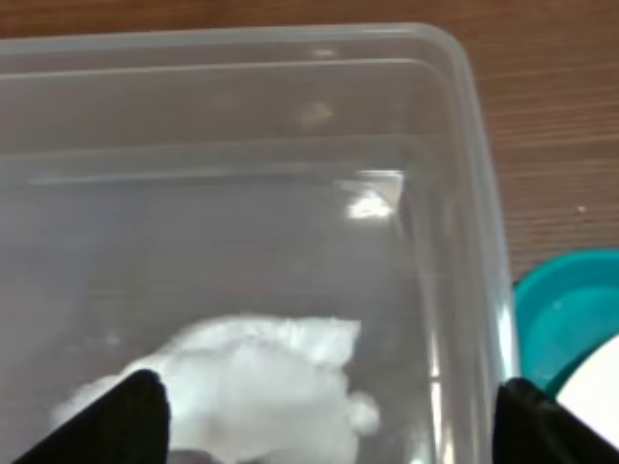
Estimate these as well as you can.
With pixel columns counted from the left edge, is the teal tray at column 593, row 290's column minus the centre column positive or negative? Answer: Positive
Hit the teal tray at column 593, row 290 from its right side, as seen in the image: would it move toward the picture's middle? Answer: Yes
